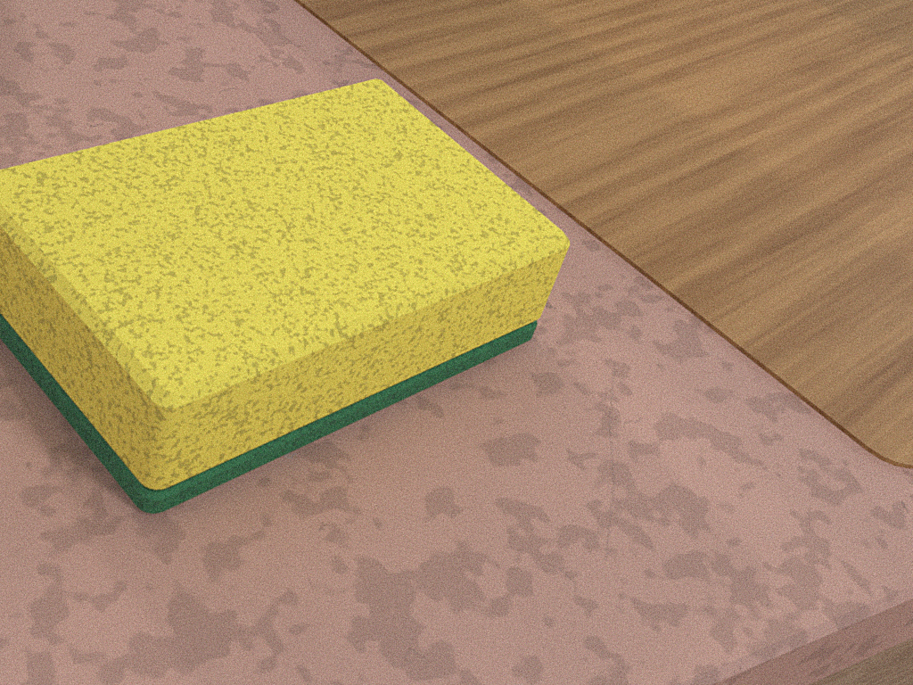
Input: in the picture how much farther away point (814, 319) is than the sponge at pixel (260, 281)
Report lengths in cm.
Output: about 9.4 cm
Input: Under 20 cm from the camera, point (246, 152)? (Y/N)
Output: N
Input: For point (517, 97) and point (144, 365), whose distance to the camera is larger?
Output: point (517, 97)
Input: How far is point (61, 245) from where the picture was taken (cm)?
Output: about 23.4 cm
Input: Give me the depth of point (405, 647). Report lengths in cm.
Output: about 22.7 cm
